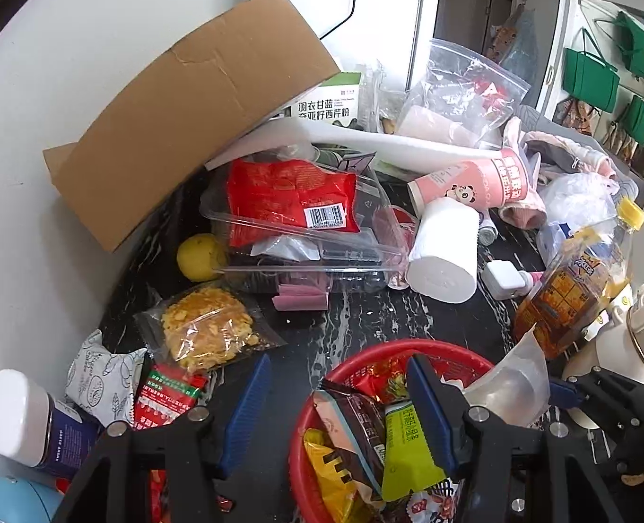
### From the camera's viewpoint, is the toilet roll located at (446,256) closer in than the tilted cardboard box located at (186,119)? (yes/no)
no

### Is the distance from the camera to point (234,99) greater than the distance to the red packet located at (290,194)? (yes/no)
no

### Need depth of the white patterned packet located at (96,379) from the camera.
about 17.8 cm

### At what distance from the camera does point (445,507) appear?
about 11.4 cm

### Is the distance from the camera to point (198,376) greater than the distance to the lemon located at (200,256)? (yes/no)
no

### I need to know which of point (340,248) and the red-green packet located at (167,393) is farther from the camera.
point (340,248)

